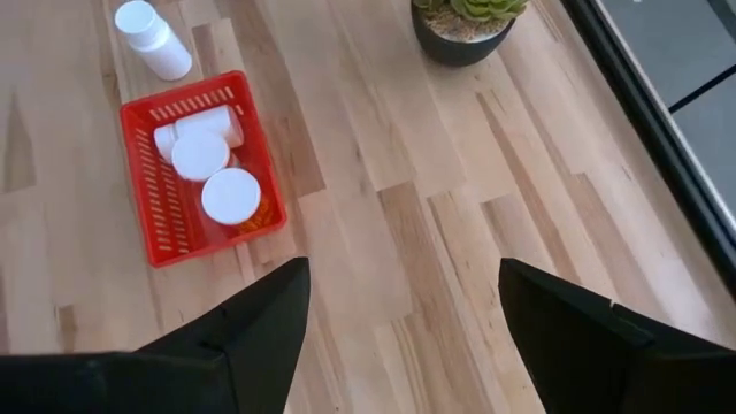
The off-center distance of the small potted plant from the gripper centerline is 7.0 centimetres to the right.
The TCP reaches the white pill bottle after a tool-frame translation of 21.8 centimetres to the left, 8.0 centimetres up and 28.6 centimetres forward.
To grasp the white cap seen at (x=231, y=193), the jaws have to slide left.
For alignment with the basket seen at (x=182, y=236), the direction of travel is left.
Depth-wise, along the approach, the small potted plant lies in front of the fingers by 28.4 centimetres.
